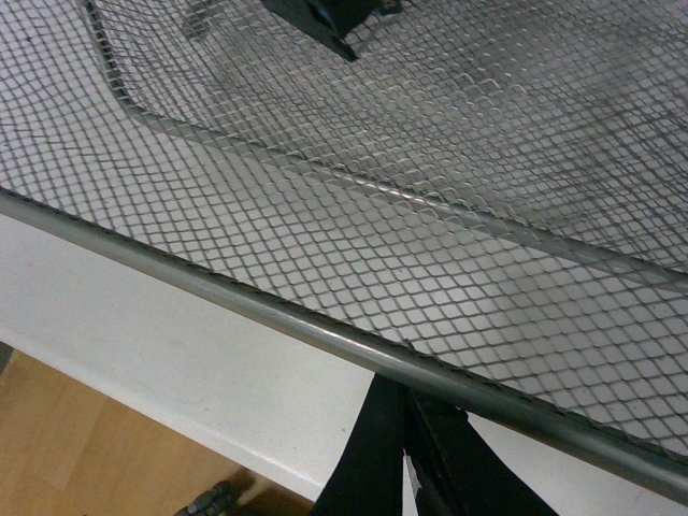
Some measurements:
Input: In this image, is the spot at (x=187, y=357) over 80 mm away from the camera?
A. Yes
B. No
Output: A.
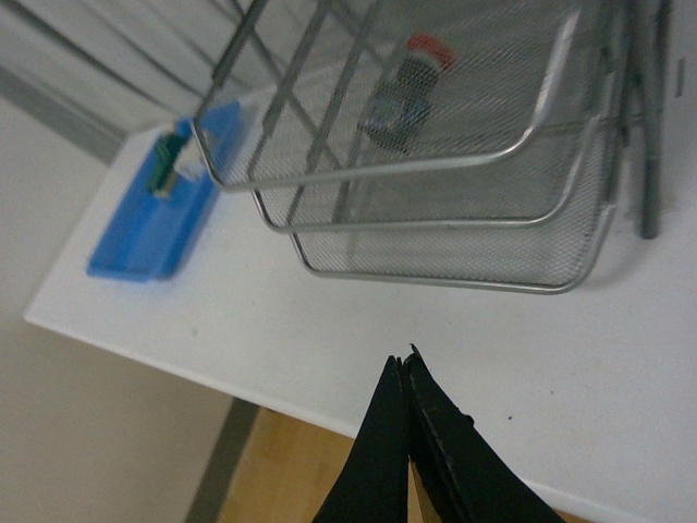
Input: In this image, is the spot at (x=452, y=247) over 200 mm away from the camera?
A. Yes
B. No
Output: A.
